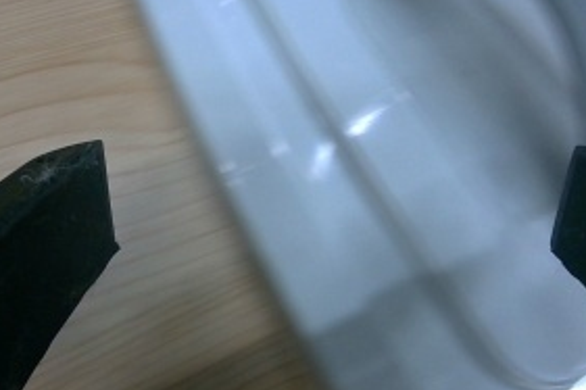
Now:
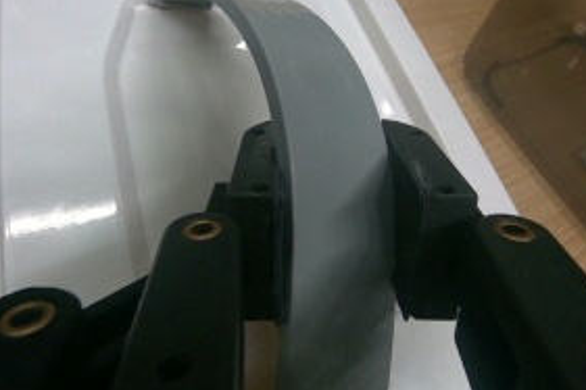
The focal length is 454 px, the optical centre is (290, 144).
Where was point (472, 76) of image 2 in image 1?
out of view
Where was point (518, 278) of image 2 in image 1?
on the gripper
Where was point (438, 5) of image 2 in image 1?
out of view
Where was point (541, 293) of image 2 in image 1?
on the gripper
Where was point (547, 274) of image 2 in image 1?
on the gripper
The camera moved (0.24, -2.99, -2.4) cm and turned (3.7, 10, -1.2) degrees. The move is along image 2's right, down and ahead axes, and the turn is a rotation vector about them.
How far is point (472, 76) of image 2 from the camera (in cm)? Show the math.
Match in image 1: out of view, so can't triangulate
Depth ≈ 24.3 cm
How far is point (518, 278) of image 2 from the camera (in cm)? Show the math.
Match in image 1: it moves with the camera, so can't triangulate
Depth ≈ 6.2 cm
